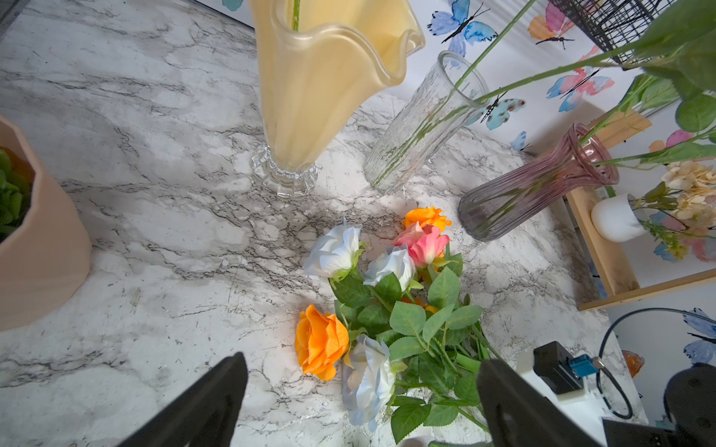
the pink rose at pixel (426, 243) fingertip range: 25 cm.
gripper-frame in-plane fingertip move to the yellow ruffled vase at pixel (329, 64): 2 cm to the left / 10 cm up.
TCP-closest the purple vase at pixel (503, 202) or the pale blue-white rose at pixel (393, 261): The pale blue-white rose.
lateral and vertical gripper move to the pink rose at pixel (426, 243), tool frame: 9 cm to the right / 8 cm down.
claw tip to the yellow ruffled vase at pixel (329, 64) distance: 17 cm.
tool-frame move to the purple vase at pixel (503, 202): 24 cm to the right / 6 cm down / 33 cm forward.
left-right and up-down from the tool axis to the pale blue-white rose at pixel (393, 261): 4 cm to the right / 8 cm down.
